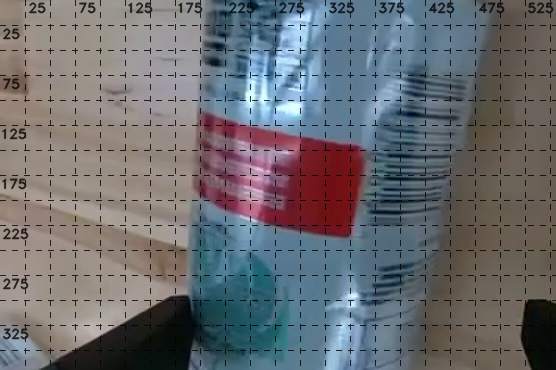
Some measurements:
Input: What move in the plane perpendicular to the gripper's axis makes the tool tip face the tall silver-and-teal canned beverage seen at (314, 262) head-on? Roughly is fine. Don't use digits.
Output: Twelve millimetres to the left and seventeen millimetres up.
